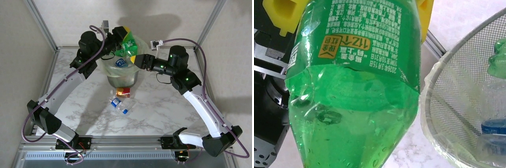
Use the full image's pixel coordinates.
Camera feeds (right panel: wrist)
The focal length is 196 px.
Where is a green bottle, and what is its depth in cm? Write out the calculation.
Location: (502, 59)
Edges: (501, 38), (501, 78)
Size in the image = 78 - 38 = 40 px
Actual size ≈ 5.9 cm
Distance = focal length × actual size / size in the image = 196 × 5.9 / 40 = 28.9 cm
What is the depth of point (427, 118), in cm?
28.1
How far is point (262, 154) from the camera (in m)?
0.227
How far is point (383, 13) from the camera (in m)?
0.064
